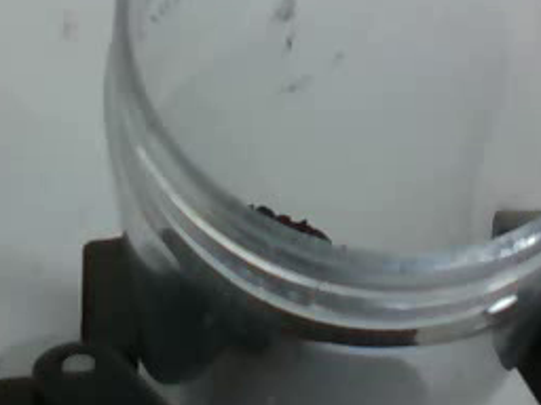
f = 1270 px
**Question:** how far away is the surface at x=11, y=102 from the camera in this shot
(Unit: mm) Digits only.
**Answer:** 337

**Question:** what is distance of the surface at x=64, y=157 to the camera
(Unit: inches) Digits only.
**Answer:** 13.1

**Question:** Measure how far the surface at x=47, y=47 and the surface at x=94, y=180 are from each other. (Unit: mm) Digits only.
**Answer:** 44

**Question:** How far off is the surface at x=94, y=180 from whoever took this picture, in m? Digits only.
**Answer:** 0.330

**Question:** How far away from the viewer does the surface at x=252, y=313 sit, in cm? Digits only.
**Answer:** 15.7

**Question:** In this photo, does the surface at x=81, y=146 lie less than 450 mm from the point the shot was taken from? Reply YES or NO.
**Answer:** YES

